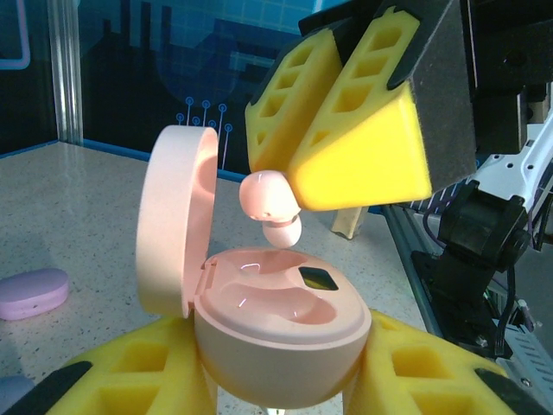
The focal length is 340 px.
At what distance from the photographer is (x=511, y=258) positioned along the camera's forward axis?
1.187ft

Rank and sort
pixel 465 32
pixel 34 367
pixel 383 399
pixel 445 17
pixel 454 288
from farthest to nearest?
pixel 454 288
pixel 34 367
pixel 465 32
pixel 445 17
pixel 383 399

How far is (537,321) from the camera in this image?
0.44 metres

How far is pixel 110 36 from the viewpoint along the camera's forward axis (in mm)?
688

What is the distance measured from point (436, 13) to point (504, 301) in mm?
501

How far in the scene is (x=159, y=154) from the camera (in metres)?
0.06

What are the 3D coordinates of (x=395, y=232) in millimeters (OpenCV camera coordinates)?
(215, 45, 608)

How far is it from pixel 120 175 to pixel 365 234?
0.45 metres

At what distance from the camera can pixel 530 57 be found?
0.11 meters

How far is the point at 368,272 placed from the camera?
1.548 ft

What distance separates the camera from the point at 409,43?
87 millimetres

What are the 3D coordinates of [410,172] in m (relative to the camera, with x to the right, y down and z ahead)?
(0.036, -0.009, 0.089)

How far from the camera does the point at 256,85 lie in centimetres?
68.6

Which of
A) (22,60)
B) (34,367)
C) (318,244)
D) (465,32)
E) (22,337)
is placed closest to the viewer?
(465,32)

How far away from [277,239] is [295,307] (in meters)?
0.03

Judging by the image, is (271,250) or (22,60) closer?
(271,250)

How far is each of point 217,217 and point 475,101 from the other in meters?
0.45

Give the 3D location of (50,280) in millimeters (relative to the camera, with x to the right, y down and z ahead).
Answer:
(-210, 68, 309)

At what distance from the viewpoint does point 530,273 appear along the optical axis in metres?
0.56

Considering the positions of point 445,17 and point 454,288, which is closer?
point 445,17

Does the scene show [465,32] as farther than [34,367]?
No

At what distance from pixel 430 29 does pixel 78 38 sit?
82.2 centimetres

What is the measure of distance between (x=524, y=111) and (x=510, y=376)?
33.7 cm
